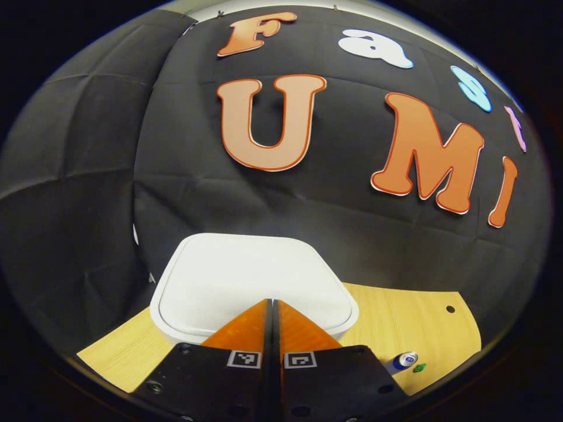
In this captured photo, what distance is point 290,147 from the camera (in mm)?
496

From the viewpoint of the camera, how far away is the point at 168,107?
50.6 centimetres

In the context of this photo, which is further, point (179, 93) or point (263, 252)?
point (179, 93)

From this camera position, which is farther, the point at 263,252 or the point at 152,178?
the point at 152,178

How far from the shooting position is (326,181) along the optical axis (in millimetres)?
518

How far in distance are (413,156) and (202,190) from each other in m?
0.69

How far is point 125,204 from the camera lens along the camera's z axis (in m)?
0.55

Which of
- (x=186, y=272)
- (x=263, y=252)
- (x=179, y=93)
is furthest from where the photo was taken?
(x=179, y=93)

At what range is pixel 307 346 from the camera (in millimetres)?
79

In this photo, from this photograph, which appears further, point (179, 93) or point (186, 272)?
point (179, 93)

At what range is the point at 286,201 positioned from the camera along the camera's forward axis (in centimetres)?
58.0

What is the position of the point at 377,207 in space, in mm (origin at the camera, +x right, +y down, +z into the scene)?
(280, -13, 499)

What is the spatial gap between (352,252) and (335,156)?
1.131 feet

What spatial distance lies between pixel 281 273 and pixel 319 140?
1.359ft

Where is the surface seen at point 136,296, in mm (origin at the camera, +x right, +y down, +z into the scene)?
(-682, 463, 603)

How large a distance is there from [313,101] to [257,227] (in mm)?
486

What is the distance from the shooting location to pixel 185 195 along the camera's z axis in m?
0.62

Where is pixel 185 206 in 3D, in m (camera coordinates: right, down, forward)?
(-0.355, -0.019, 0.633)

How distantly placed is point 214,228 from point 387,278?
0.68m

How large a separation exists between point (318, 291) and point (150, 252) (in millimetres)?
790

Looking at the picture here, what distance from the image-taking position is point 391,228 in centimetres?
50.7

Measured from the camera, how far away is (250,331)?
3.76 inches

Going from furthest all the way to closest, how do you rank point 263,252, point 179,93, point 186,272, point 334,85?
point 179,93 > point 334,85 > point 263,252 > point 186,272
